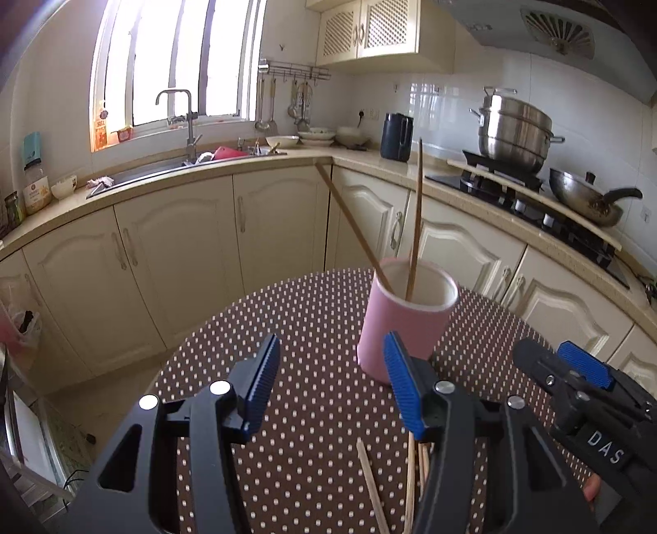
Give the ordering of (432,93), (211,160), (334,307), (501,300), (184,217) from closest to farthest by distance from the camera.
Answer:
1. (334,307)
2. (501,300)
3. (184,217)
4. (211,160)
5. (432,93)

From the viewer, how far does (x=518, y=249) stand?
0.535 m

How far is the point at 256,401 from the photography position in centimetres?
7.8

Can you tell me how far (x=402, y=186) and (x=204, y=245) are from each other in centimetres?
72.9

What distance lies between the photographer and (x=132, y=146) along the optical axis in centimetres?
85.6

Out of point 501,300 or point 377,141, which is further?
point 377,141

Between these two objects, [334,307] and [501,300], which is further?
[501,300]

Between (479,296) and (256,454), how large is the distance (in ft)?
1.356

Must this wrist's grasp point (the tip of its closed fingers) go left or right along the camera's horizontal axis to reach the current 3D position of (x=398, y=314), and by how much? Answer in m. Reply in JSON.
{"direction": "right", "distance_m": 0.056}

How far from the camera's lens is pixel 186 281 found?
2.810ft

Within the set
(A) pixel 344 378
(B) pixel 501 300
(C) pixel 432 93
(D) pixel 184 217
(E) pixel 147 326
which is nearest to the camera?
(A) pixel 344 378

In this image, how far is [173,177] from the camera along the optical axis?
0.652 metres

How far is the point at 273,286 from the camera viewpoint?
37.9 cm

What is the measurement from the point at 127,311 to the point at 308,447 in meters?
0.933

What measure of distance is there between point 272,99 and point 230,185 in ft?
2.676

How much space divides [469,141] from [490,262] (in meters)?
0.805

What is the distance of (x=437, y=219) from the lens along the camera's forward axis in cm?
72.4

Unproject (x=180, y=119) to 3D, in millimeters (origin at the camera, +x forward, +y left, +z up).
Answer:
(954, 779, 803)

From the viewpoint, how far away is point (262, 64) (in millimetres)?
1017

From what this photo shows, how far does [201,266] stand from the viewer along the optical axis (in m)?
0.871

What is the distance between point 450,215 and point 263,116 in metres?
1.194

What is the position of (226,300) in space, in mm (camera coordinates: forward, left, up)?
(1023, 448, -110)

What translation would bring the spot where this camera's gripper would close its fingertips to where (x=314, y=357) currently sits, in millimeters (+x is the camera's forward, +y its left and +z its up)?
(147, 18, -61)

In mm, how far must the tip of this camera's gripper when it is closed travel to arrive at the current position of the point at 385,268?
130

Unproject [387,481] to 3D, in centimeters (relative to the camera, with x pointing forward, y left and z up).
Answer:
(16.2, -5.0, -18.1)

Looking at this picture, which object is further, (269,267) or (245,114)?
(245,114)

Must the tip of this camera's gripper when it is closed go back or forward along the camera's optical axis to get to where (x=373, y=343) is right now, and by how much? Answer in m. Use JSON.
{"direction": "forward", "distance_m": 0.108}
